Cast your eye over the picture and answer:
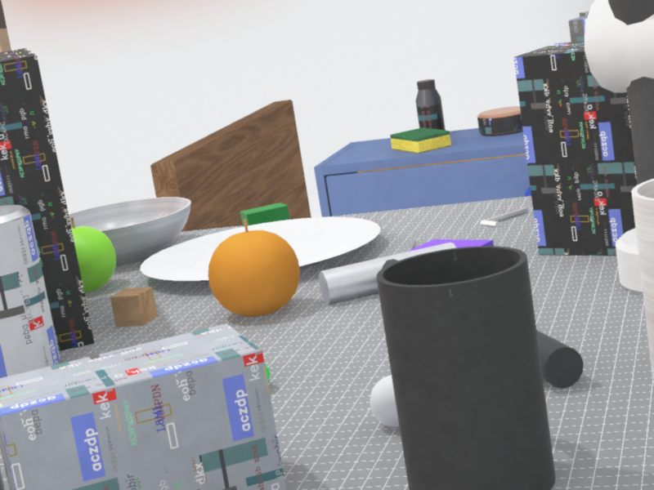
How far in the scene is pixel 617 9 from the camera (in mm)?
943

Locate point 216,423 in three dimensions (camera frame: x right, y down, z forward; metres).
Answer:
(-0.056, 0.090, 0.707)

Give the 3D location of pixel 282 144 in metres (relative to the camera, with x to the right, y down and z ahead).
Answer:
(-0.115, -0.261, 3.615)

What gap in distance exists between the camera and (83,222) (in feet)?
4.739

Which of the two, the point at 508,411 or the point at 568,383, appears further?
the point at 568,383

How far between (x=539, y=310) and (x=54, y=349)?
0.354 meters

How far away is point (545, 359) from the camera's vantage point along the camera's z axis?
809 mm

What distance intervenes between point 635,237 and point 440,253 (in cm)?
33.8

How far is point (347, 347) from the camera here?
3.174 ft

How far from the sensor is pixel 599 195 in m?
1.092

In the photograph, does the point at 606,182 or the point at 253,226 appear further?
the point at 253,226

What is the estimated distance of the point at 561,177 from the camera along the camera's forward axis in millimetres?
1108

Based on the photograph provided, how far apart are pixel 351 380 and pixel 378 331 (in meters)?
0.104

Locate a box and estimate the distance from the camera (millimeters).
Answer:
(40, 192), 1055 millimeters

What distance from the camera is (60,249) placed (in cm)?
106.6

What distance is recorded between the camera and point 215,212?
3105 mm

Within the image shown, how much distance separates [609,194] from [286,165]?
2.571 metres
